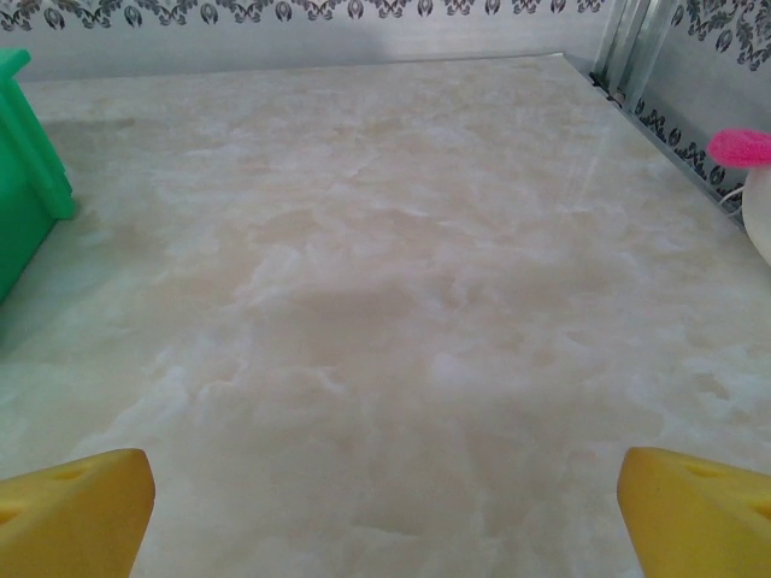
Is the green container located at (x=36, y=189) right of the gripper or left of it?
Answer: left
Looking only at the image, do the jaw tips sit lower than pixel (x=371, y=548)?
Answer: no
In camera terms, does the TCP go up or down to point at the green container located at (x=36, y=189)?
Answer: up
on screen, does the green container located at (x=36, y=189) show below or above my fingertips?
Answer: above
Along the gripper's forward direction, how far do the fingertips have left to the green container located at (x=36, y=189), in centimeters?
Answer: 17.3 cm
